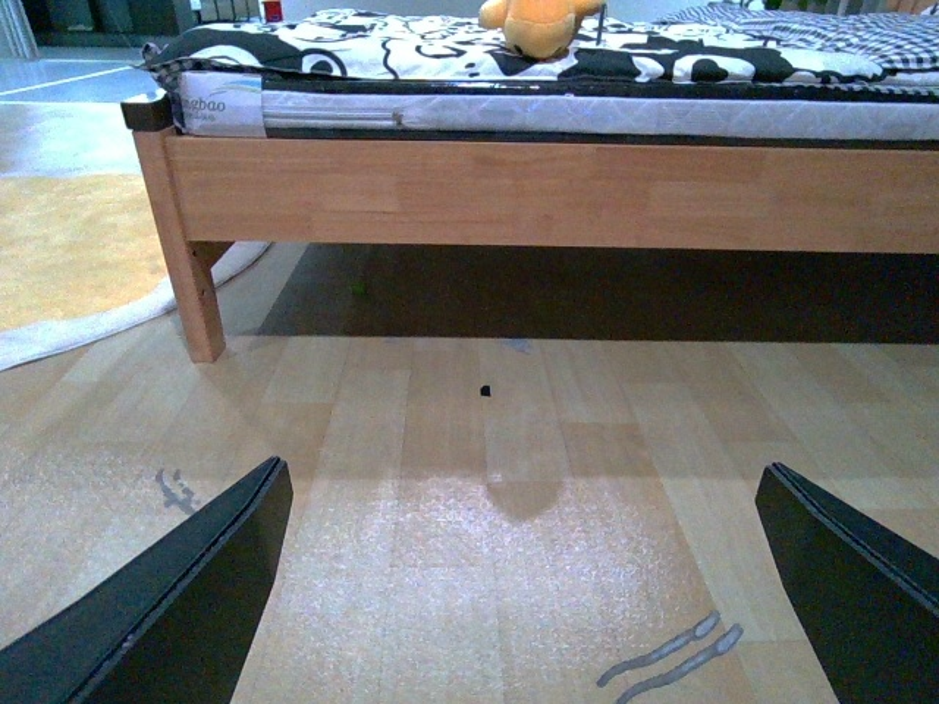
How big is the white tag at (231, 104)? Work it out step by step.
Physical span ≈ 11.8 cm
Opposite edges: (181, 103), (261, 105)
Span in the image = √((261 - 181)² + (105 - 103)²) = 80 px
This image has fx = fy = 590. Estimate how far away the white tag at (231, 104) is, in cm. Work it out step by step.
Depth = focal length · physical span / span in the image = 590 · 11.8 / 80 = 87.0 cm
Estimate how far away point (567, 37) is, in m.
0.89
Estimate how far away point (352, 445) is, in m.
0.91
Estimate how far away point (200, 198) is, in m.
0.90
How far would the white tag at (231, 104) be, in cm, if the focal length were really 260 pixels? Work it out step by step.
Depth = focal length · physical span / span in the image = 260 · 11.8 / 80 = 38.4 cm
